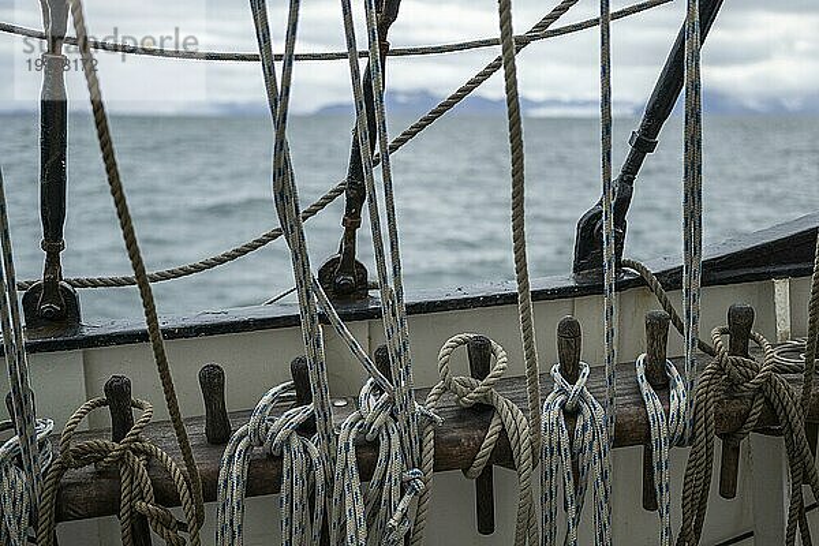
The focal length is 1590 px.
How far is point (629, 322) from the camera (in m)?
3.675
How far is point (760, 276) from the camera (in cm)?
370.9
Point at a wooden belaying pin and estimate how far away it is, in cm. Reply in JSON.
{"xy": [657, 384], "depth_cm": 325.6}
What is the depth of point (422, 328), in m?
3.526
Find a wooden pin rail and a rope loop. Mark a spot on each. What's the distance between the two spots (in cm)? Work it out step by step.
Wooden pin rail: at (451, 442), depth ≈ 307.1 cm
Rope loop: at (468, 384), depth ≈ 313.3 cm
Offset across the image ≈ 11.5 cm
Depth offset = 313.3 - 307.1 = 6.2 cm
Distance = sqrt(offset across the image^2 + depth offset^2) = sqrt(11.5^2 + 6.2^2) = 13.1 cm
